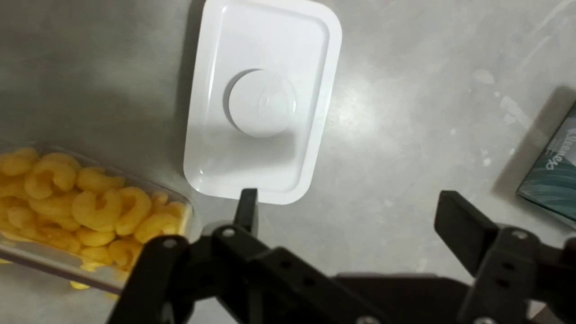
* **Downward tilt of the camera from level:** 72 deg
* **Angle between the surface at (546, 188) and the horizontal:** 89 deg
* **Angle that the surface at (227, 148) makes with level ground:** 2 deg
